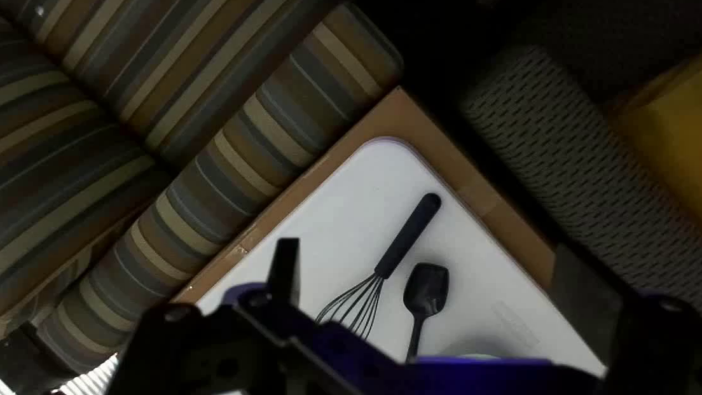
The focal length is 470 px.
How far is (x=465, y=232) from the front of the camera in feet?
1.923

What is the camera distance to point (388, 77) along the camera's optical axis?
1.996ft

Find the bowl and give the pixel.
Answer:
(477, 355)

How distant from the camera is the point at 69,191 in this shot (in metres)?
0.709

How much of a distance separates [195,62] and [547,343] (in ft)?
2.308

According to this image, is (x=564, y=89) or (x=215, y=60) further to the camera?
(x=215, y=60)

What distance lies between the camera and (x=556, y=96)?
1.934 ft

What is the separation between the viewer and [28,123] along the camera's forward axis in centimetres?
71.8

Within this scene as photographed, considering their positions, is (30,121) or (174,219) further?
(30,121)

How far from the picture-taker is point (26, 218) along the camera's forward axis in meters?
0.669

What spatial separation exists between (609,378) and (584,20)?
26.64 inches

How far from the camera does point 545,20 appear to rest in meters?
0.650

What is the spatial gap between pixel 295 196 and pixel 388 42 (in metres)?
0.235

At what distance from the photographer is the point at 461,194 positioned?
60.6 cm

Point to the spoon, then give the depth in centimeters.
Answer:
[425, 287], 57.2 centimeters

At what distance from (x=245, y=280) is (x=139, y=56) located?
18.00 inches

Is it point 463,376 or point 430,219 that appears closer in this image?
point 463,376

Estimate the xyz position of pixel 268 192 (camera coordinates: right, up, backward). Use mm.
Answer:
(-117, 7, -659)

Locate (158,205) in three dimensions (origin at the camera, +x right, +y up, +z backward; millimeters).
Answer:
(-286, -12, -687)
